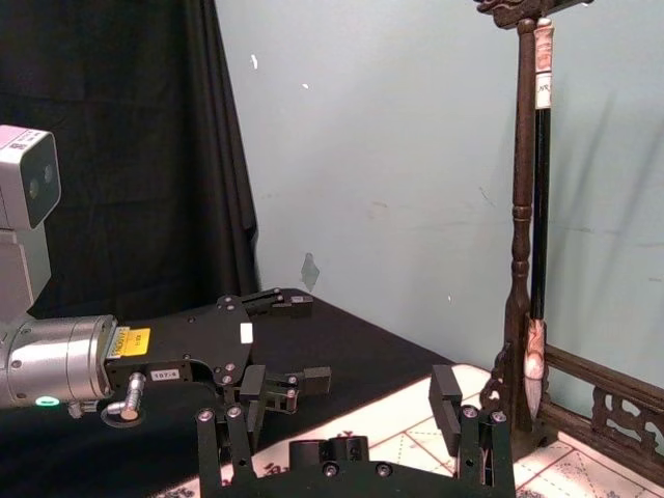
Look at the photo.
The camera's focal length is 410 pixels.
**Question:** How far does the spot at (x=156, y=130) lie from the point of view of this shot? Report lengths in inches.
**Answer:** 33.7

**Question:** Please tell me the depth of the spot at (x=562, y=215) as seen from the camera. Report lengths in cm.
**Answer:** 36.6

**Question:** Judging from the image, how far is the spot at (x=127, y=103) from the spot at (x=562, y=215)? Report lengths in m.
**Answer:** 0.806

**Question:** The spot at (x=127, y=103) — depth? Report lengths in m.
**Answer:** 0.813

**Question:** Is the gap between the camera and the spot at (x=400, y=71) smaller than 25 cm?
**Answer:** No.

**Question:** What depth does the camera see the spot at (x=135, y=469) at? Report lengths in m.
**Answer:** 0.353

